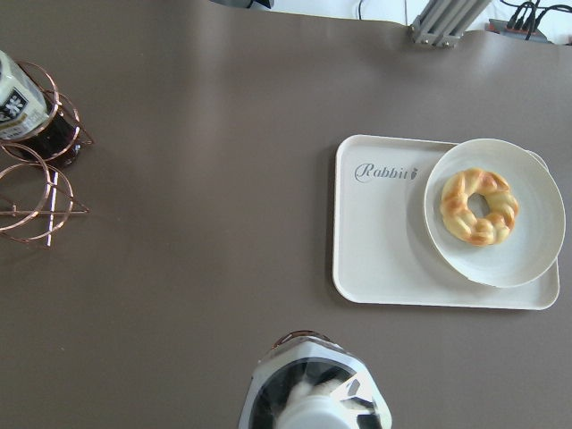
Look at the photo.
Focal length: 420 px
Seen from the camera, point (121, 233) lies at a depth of 50 cm.
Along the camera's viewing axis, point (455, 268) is 52 cm out.
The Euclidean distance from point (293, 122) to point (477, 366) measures 39 cm.
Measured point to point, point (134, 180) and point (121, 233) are 7 cm apart.
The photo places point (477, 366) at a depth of 53 cm.
